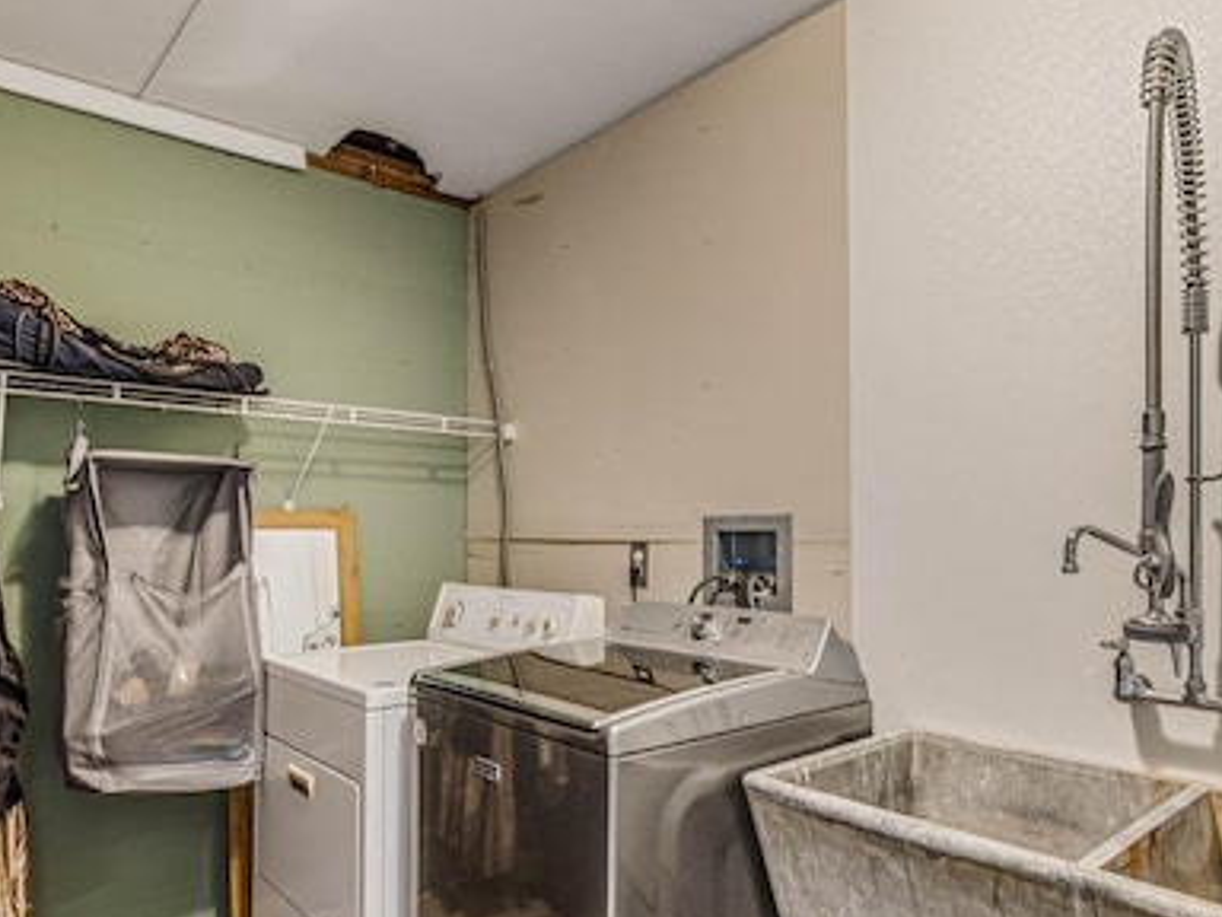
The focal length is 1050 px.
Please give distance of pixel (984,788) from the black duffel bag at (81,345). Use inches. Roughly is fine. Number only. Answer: 80
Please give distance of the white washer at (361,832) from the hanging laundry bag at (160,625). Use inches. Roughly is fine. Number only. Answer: 28
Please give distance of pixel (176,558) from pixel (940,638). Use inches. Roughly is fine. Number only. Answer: 66
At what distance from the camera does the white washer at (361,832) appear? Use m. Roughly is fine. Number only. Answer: 2.01
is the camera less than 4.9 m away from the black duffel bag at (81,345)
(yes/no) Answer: yes
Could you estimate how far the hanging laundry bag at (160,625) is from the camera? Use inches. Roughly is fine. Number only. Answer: 91
